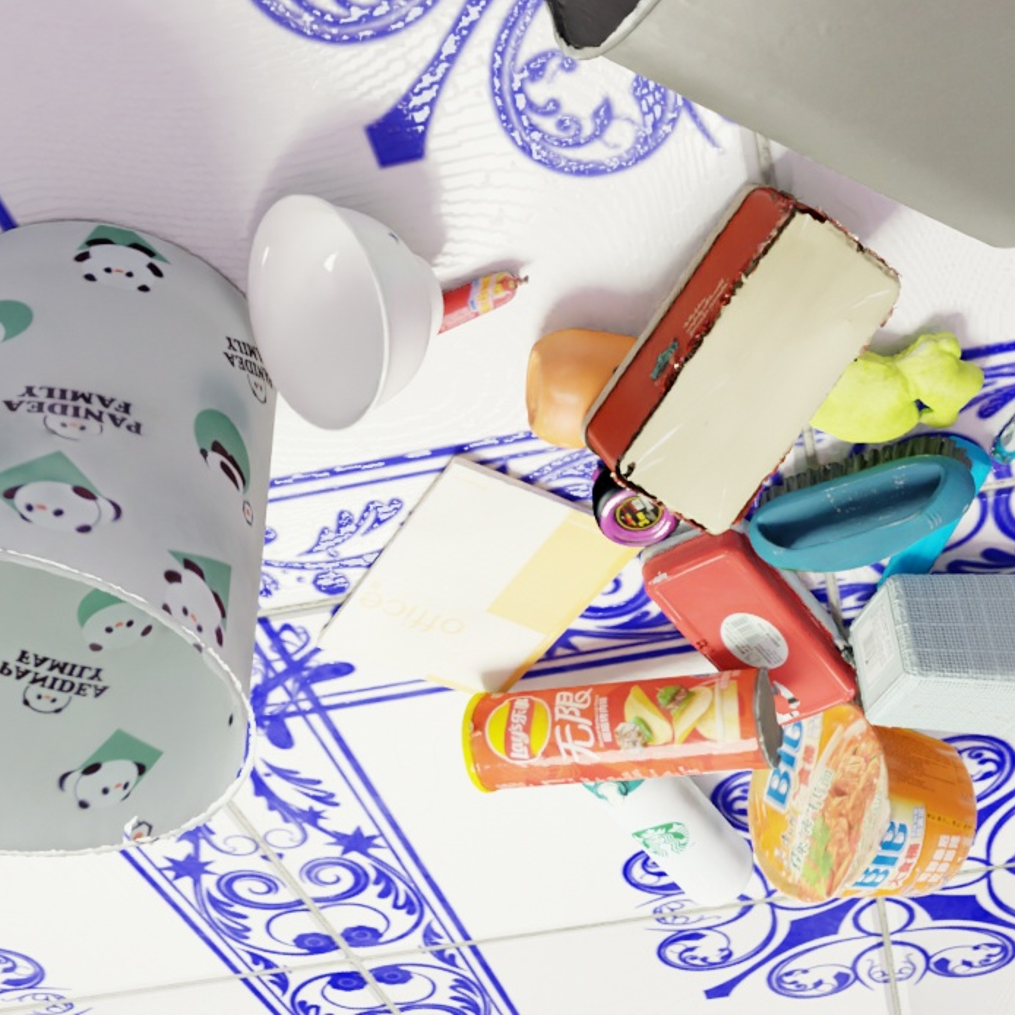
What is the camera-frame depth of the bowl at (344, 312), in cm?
68.8
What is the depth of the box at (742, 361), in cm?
68.9
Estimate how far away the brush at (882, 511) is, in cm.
81.1
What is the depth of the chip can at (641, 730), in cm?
92.4
